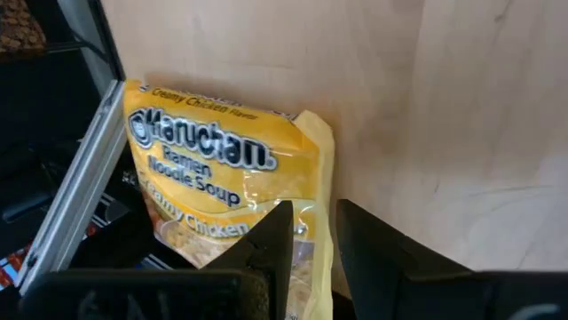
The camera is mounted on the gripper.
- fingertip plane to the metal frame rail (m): 0.083
